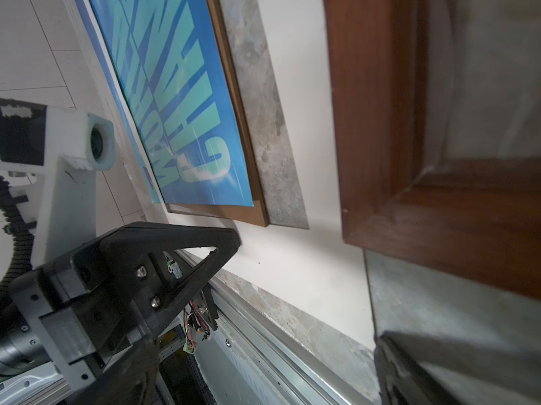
What depth does the camera see the spot at pixel 401,333 at, in inches? 3.2 inches
Looking at this photo, what's the depth of the spot at pixel 357,277, in inches? 3.5 inches
From where the camera sits, does the spot at pixel 56,114 lie nearer than the spot at pixel 265,66? Answer yes or no. No
